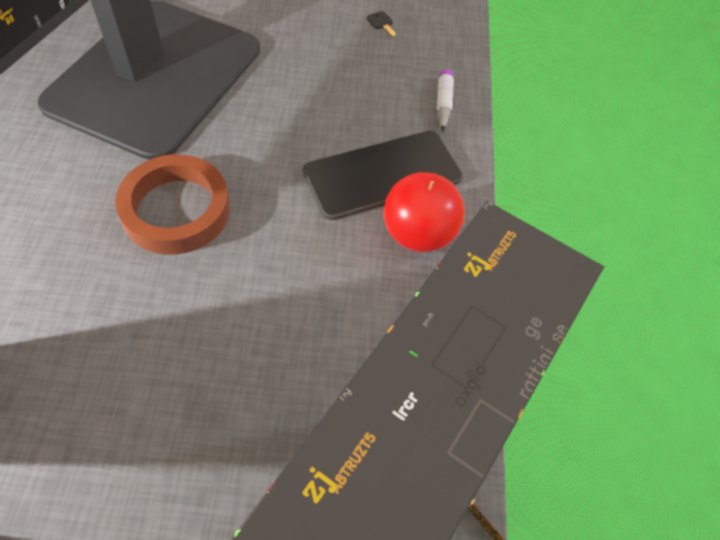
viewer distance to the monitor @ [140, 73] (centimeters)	66.9
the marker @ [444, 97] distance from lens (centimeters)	67.8
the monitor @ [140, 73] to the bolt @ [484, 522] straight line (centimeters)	57.5
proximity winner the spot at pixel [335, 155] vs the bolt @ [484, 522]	bolt @ [484, 522]
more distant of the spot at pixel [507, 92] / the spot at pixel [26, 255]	spot at pixel [507, 92]
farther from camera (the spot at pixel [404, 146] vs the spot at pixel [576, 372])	spot at pixel [576, 372]
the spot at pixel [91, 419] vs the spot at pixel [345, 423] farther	spot at pixel [91, 419]
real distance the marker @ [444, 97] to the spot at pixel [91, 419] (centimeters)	48.5
